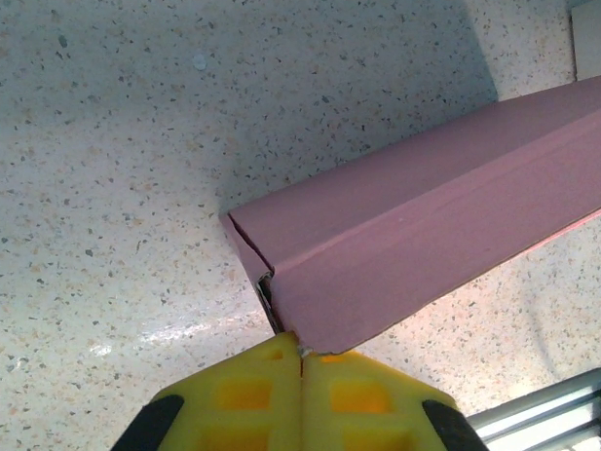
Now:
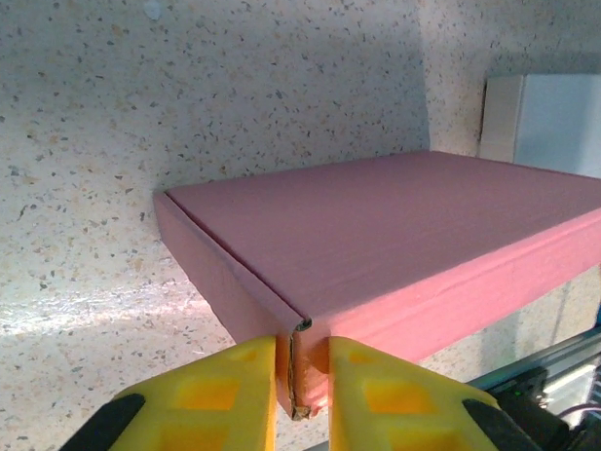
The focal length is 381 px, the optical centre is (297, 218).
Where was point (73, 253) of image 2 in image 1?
[180, 273]
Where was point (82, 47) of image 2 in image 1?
[153, 110]
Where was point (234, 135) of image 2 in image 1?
[291, 148]
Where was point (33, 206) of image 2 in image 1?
[144, 241]
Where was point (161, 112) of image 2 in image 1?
[223, 144]
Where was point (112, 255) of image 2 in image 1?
[209, 270]
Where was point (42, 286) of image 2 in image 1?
[163, 301]
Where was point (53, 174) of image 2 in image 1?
[153, 214]
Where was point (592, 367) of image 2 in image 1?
out of view
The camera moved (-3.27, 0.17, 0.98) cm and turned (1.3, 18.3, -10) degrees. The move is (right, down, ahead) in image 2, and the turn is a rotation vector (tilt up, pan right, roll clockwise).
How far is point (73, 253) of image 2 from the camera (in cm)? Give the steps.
In image 1: (180, 273)
Lens distortion: small
With the camera's turn undone = (180, 273) rotated by (-1.3, -18.3, 10) degrees = (16, 255)
Shift in x = 16 − 73 = -57 px
Pixels from centre = 16 − 297 = -281 px
Depth = (focal length × move right − pixels from centre × move ahead) / shift = (381 × (-3.27) − (-281) × 0.98) / (-57) = (-1245.87 − (-275.38)) / (-57) = -970.49 / (-57) = 17.0 cm
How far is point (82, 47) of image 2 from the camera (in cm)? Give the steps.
In image 1: (153, 110)
Lens distortion: small
With the camera's turn undone = (153, 110) rotated by (-1.3, -18.3, 10) degrees = (18, 60)
Shift in x = 18 − 82 = -64 px
Pixels from centre = 18 − 297 = -279 px
Depth = (focal length × move right − pixels from centre × move ahead) / shift = (381 × (-3.27) − (-279) × 0.98) / (-64) = (-1245.87 − (-273.42)) / (-64) = -972.45 / (-64) = 15.2 cm
